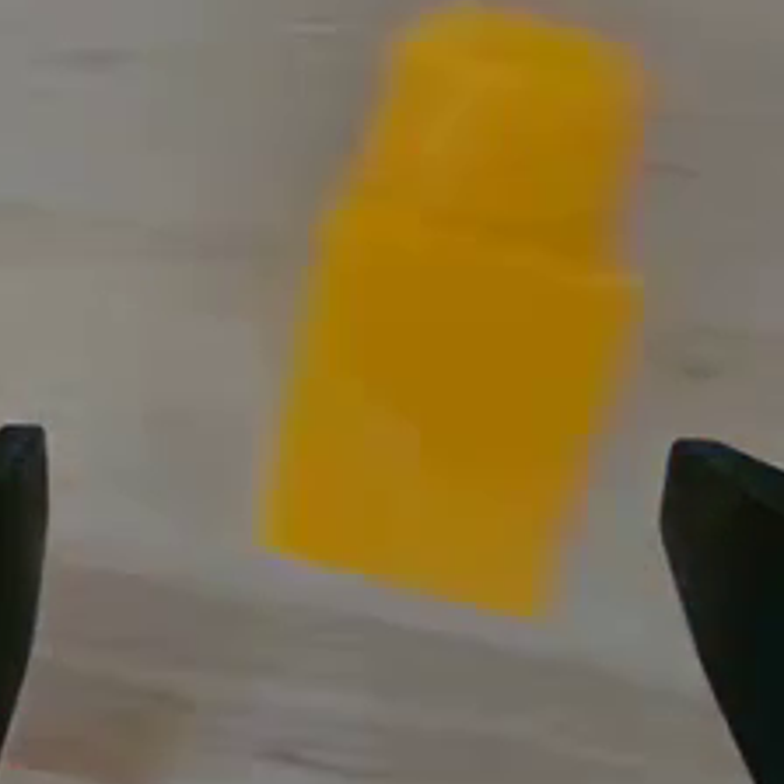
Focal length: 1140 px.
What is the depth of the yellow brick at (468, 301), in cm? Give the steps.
True size ≈ 3.1 cm
Endpoints: (312, 260), (627, 343)
Apparent size = sqrt((627 - 312)^2 + (343 - 260)^2) = 326 px
Distance = focal length * true size / apparent size = 1140 * 3.1 / 326 = 10.8 cm
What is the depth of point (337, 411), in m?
0.12
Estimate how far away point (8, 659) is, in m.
0.09
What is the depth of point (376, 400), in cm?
11.3
